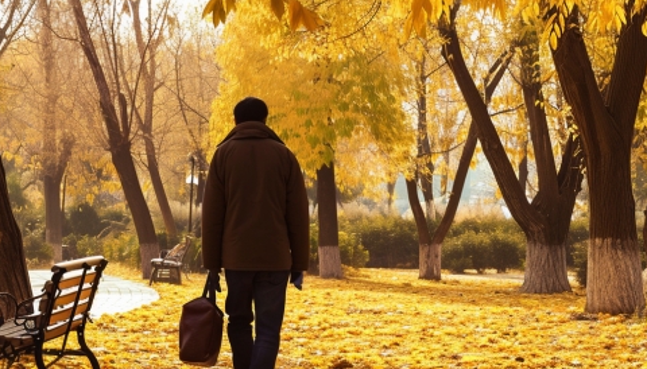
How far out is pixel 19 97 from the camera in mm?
44397

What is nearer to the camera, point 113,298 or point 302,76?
point 113,298

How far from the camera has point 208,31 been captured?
148ft

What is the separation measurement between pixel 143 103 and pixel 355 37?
22167 millimetres

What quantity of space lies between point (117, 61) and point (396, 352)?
18.7 metres

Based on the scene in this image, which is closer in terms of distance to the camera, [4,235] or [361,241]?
[4,235]

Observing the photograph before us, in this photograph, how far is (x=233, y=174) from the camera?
24.3ft

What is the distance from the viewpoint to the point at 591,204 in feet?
50.0

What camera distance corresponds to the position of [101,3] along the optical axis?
27.4 metres

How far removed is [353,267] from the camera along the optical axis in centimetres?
3312

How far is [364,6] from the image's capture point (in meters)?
22.6

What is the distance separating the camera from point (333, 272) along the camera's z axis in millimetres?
28524

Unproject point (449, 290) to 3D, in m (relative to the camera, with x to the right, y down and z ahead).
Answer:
(2.70, 2.26, 24.08)

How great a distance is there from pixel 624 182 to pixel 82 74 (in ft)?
76.3

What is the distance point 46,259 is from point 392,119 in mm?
17889

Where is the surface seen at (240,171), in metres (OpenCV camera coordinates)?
(-0.54, -0.08, 7.40)

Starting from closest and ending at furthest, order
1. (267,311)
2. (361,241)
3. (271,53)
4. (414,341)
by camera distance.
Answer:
(267,311), (414,341), (271,53), (361,241)

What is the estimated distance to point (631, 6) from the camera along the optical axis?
15362 millimetres

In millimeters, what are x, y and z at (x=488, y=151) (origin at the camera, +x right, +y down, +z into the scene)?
(3073, -614, 20884)

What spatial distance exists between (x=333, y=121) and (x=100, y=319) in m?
12.8

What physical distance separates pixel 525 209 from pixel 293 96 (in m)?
6.90

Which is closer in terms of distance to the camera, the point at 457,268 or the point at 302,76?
the point at 302,76

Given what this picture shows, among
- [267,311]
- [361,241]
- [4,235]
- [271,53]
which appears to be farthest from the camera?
[361,241]
